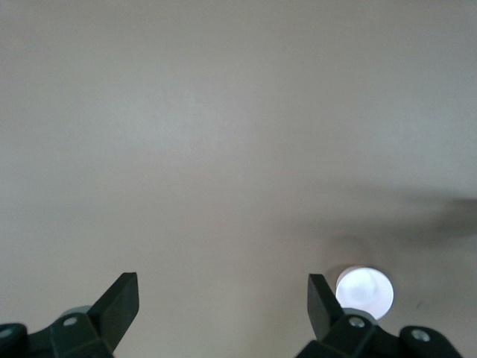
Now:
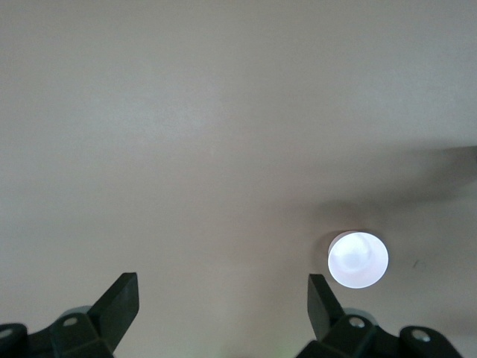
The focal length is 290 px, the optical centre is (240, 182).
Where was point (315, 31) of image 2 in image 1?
[345, 81]
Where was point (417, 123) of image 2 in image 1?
[431, 173]
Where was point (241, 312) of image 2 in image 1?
[248, 330]
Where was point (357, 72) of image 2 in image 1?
[379, 121]
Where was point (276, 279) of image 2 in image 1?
[284, 302]
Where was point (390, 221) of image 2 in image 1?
[398, 261]
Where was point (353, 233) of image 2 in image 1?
[362, 268]
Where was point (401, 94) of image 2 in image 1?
[418, 145]
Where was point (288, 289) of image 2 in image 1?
[294, 314]
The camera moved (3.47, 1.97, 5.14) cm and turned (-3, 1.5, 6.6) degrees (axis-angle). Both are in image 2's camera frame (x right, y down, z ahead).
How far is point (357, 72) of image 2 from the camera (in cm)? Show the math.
Same point in image 1: (379, 121)
Lens distortion: small
Without the rotation = (379, 121) rotated by (3, -1.5, -6.6) degrees = (363, 91)
Shift in y = 91 - 72 = 19 px
Pixels from centre = 91 - 182 = -91 px
Depth = (focal length * move down - pixels from centre * move ahead) / shift = (290 * 1.97 - (-91) * 5.14) / 19 = (571.3 - (-467.74)) / 19 = 1039.04 / 19 = 54.7 cm
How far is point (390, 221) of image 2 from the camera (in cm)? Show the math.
Same point in image 1: (398, 261)
Lens distortion: small
Without the rotation = (398, 261) rotated by (3, -1.5, -6.6) degrees = (394, 226)
Shift in y = 226 - 221 = 5 px, too small to triangulate
Estimated depth: about 59.0 cm
